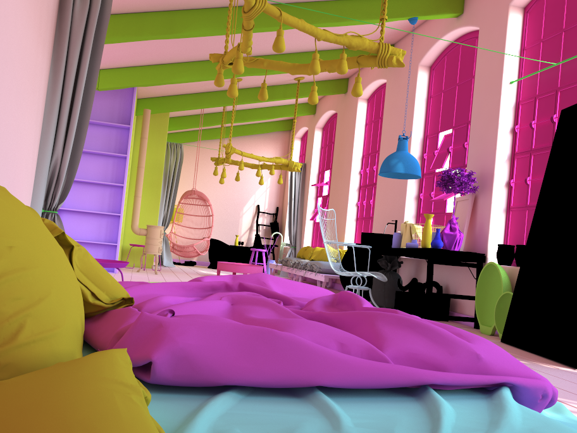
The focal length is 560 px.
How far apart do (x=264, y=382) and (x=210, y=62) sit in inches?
294

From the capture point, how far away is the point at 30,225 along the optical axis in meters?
1.54

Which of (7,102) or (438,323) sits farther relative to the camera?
(7,102)

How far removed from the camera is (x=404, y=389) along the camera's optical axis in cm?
186

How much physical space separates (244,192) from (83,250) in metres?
12.7

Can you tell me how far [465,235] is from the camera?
6410 mm

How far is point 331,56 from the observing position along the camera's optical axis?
351 inches

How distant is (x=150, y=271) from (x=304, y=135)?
614 centimetres

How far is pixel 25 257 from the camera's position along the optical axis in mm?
1405

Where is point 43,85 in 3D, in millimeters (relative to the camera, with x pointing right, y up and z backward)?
(-1807, 970, -4127)

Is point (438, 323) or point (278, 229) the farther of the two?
point (278, 229)

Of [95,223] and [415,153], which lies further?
[95,223]

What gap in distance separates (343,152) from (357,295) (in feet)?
28.9

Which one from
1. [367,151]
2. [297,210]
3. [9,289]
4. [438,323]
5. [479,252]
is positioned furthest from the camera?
[297,210]

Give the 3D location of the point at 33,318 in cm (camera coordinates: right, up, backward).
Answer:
(-62, -25, -134)

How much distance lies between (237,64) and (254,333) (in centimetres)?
322

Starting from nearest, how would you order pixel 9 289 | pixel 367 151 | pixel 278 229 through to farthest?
pixel 9 289 < pixel 367 151 < pixel 278 229

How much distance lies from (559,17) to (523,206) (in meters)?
1.94

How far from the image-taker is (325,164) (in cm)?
1267

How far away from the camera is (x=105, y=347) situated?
5.79 ft

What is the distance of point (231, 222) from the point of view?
48.3 feet

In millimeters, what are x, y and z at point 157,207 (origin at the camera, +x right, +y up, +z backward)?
(-2602, 169, -11064)

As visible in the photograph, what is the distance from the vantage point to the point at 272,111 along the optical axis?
1283 centimetres
